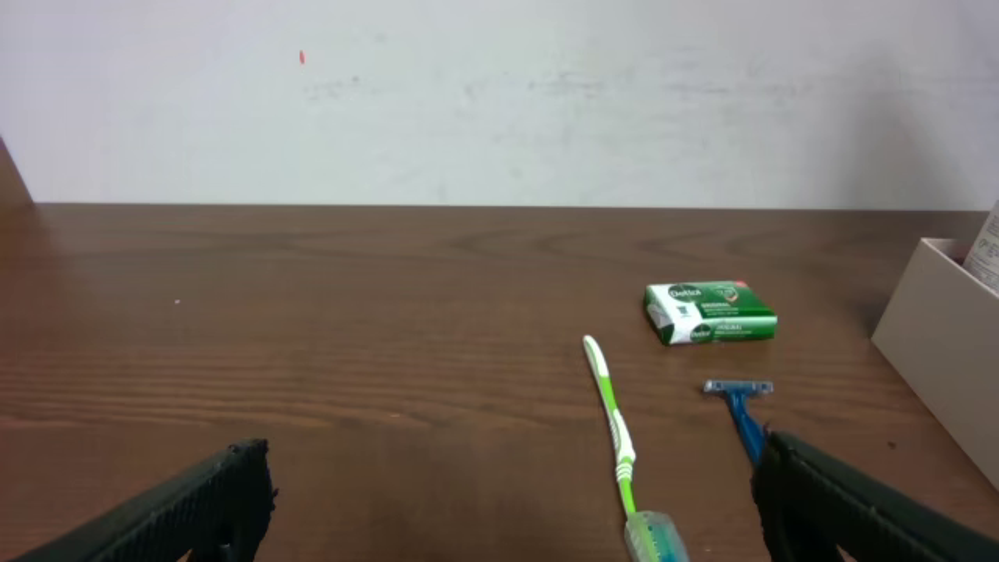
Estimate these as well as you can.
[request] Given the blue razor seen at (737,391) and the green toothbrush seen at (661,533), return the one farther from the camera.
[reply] The blue razor
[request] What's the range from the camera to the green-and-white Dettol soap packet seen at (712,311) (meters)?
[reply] 0.385 meters
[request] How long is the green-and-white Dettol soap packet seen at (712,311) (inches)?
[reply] 3.6 inches
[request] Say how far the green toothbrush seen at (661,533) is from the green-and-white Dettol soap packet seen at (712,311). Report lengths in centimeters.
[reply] 18.9 centimeters
